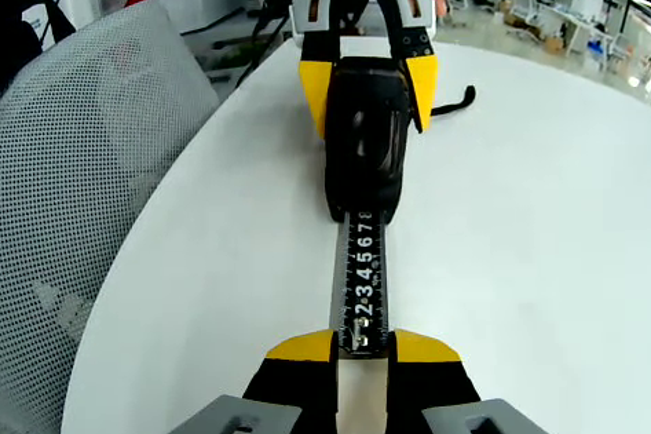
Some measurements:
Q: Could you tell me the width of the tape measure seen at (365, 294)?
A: 2.1 cm
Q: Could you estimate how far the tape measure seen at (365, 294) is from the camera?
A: 13.3 cm
